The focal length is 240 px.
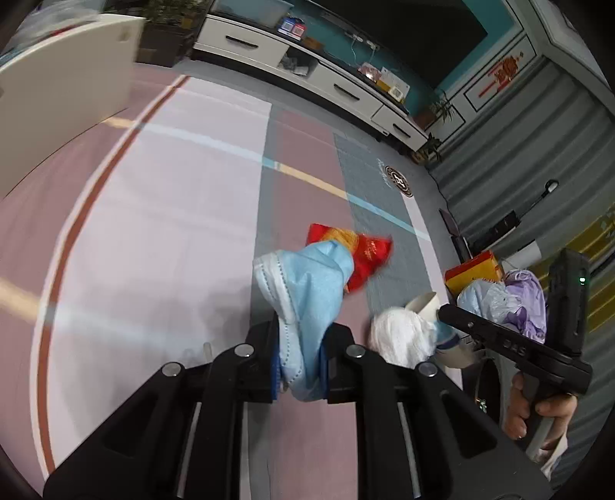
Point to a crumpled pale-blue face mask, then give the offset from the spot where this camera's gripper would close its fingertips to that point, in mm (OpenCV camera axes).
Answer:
(308, 296), offset (4, -15, -39)

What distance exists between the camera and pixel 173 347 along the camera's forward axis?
0.411ft

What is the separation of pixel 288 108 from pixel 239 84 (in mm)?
357

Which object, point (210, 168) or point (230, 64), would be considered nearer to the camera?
point (210, 168)

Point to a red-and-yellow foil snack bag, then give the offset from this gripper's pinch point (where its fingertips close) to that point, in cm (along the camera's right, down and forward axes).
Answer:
(361, 254), offset (5.7, -2.9, 7.6)

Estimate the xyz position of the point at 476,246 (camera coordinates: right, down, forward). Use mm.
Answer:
(1534, -4, 1614)

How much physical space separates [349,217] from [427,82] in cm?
214.8

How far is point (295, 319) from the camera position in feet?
0.300

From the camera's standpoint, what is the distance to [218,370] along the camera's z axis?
65 millimetres

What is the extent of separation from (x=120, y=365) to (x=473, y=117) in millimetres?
2961

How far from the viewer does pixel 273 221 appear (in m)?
0.219

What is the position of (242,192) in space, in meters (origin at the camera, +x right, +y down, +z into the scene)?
(-0.054, -0.052, 0.217)

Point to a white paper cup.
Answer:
(423, 304)

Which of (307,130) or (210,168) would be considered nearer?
(210,168)

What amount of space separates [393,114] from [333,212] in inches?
71.46

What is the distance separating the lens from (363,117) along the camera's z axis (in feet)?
5.320

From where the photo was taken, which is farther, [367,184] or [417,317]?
[367,184]

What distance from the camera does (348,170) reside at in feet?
1.134

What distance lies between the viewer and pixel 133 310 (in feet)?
0.400

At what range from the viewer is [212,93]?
0.277 metres

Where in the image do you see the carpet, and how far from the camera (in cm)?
[154, 215], 16.0 cm
